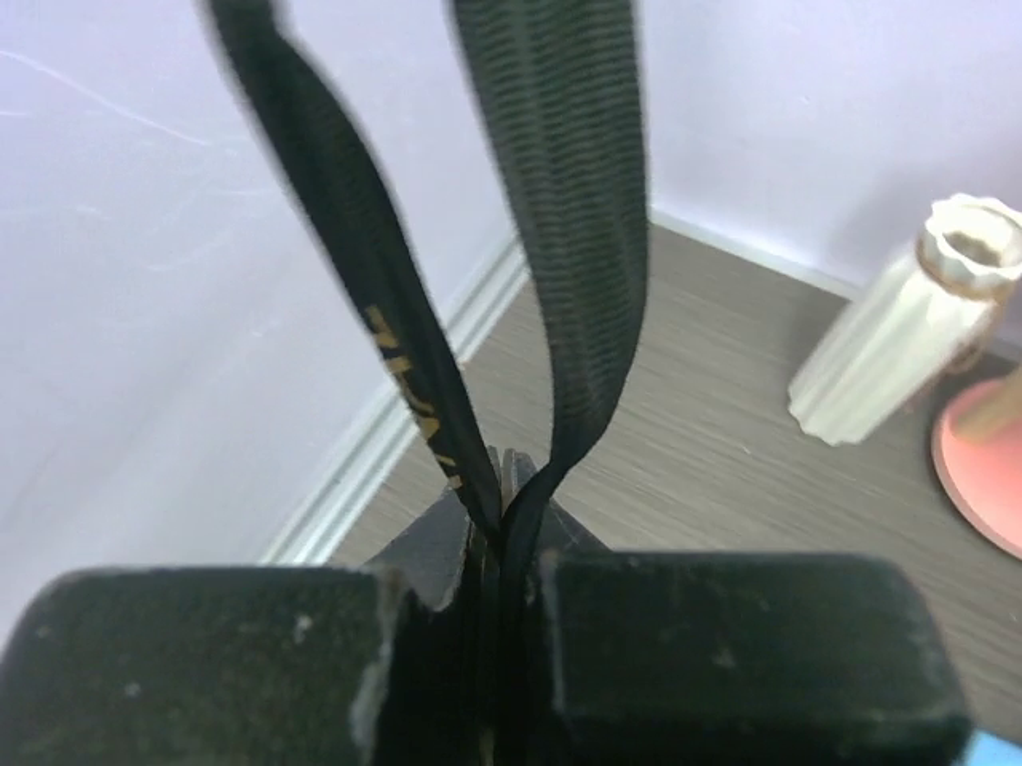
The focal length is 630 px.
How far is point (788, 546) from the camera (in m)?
0.533
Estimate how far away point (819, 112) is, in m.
0.575
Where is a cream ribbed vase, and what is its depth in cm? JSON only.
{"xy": [946, 286], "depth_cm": 40.4}
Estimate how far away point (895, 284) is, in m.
0.433
